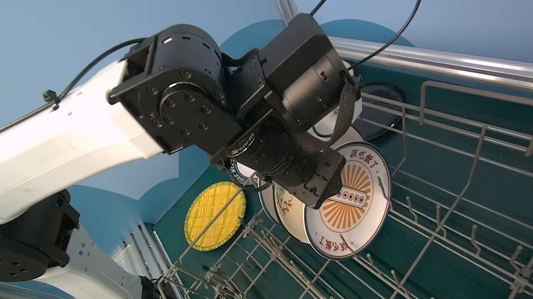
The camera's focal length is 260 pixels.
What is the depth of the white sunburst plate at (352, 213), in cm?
38.1
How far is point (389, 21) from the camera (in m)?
0.588
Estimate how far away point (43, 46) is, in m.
0.501
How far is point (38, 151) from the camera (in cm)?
20.0
